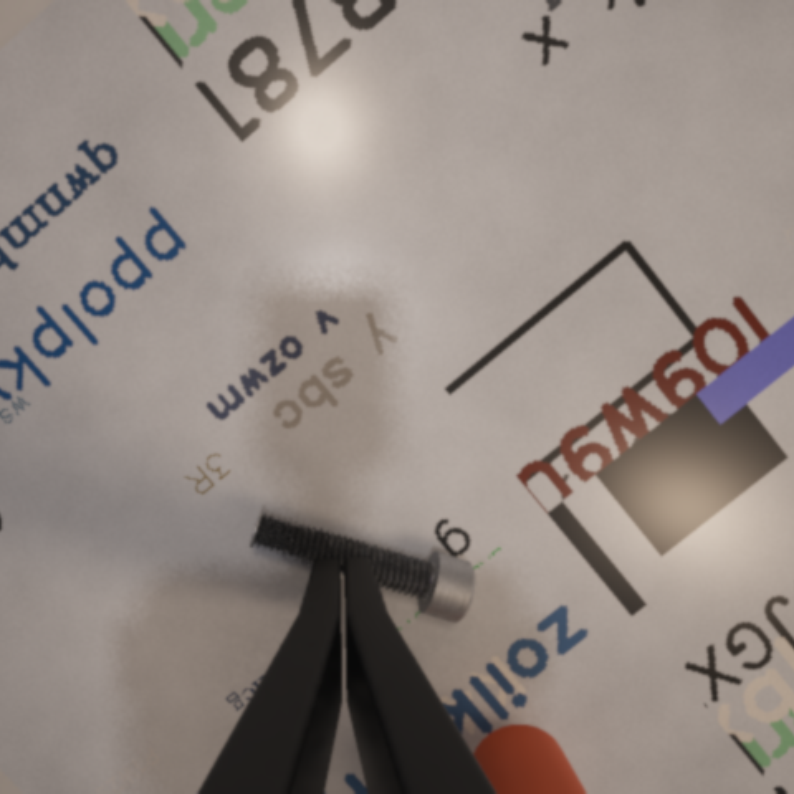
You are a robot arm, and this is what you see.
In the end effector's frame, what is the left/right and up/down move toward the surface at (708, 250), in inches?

Translate 3.6 in to the right and 3.3 in up.

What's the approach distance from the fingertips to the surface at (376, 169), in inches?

It's 0.6 in.

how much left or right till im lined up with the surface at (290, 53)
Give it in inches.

Maybe 0.5 in to the left.

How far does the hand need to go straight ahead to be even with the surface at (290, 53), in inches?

0.6 in more.

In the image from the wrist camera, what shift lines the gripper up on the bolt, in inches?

0.8 in to the right and 0.1 in up.

